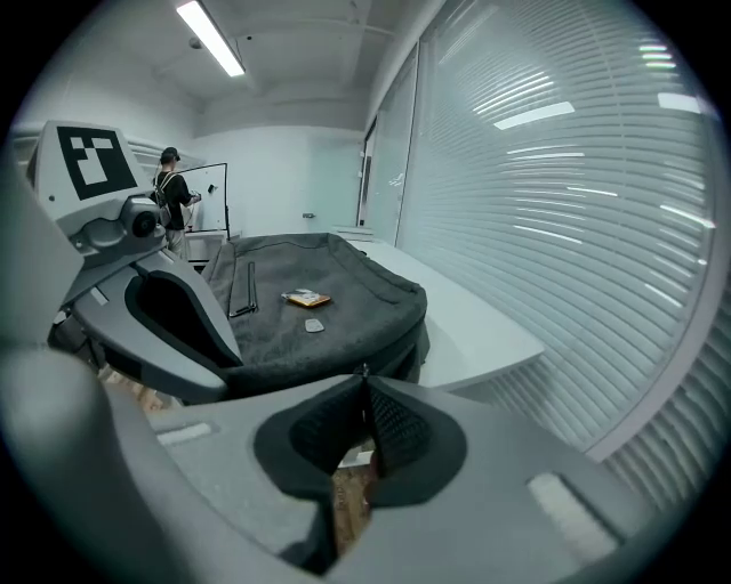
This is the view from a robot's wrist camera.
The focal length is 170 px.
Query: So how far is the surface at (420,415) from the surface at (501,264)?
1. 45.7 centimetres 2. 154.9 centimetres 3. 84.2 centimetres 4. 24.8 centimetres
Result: 1
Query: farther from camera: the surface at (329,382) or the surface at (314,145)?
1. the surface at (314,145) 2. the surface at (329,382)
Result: 1
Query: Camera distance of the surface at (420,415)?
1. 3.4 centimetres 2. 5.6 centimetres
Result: 2
